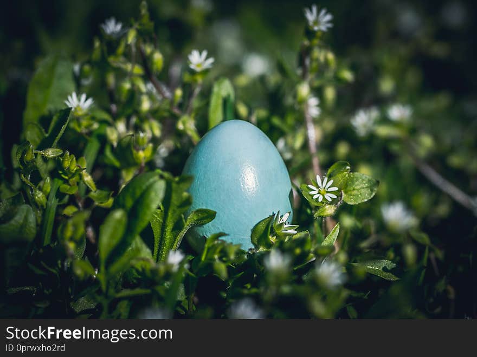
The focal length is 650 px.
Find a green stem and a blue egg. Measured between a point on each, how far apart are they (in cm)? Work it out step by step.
Green stem: at (50, 213), depth ≈ 12.2 cm
Blue egg: at (237, 180), depth ≈ 12.0 cm
Difference across the image ≈ 3.6 cm
Depth difference = 12.2 − 12.0 = 0.2 cm
Total distance = √(difference across the image² + depth difference²) = √(3.6² + 0.2²) = 3.6 cm
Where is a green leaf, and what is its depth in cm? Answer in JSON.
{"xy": [170, 215], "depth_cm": 12.1}
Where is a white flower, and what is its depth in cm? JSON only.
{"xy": [245, 310], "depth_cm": 11.3}
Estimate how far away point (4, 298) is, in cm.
11.8
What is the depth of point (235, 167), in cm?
12.1
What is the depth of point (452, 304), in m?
0.131
